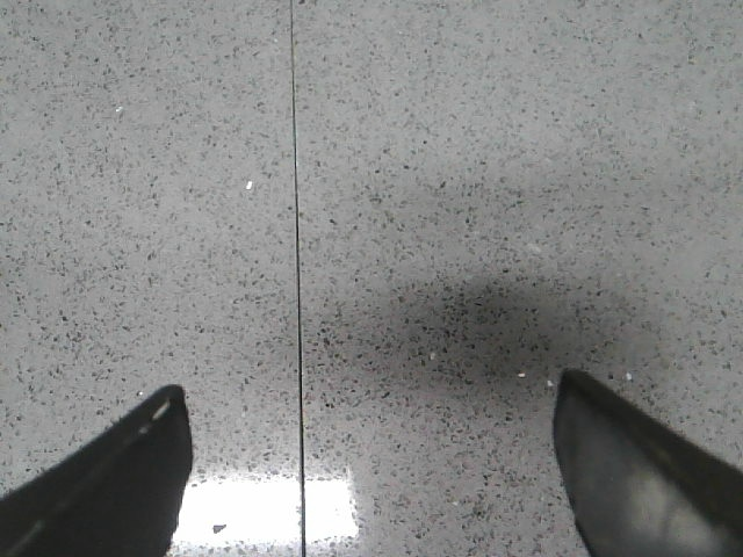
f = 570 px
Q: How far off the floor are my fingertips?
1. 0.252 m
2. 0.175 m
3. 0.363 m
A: 2
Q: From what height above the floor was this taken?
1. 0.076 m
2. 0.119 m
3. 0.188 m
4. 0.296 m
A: 4
